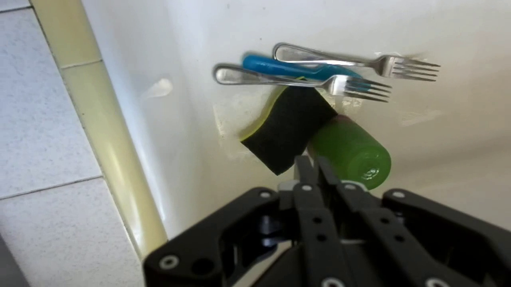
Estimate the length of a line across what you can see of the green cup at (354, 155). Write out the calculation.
Real size ≈ 10.4 cm
Edge pixels: (321, 129), (385, 180)
Size in the image = sqrt((385 - 321)^2 + (180 - 129)^2) = 82 px
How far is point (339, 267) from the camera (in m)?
0.07
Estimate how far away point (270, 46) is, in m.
0.36
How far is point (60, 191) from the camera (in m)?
0.20
